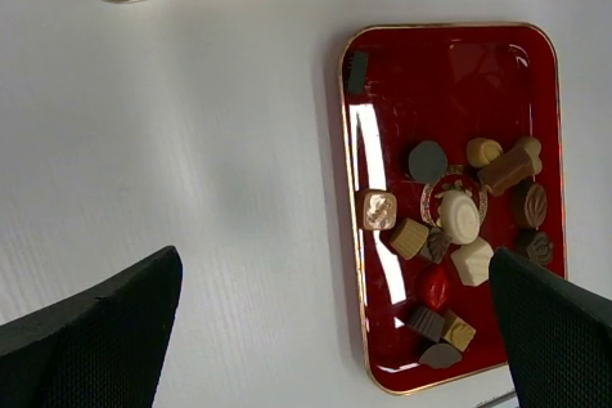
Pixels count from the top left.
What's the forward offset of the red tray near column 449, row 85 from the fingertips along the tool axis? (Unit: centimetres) Still 20.0 cm.
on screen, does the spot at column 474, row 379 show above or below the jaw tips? In the 2D image, the spot at column 474, row 379 is below the jaw tips.
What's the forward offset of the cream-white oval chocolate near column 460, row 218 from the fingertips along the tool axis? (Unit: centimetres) Still 12.9 cm.
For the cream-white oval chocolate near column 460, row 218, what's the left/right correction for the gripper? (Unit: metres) 0.083 m right.
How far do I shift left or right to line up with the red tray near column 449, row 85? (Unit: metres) It comes to 0.076 m right.
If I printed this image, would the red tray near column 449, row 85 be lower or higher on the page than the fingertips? In the image, the red tray near column 449, row 85 appears higher than the fingertips.
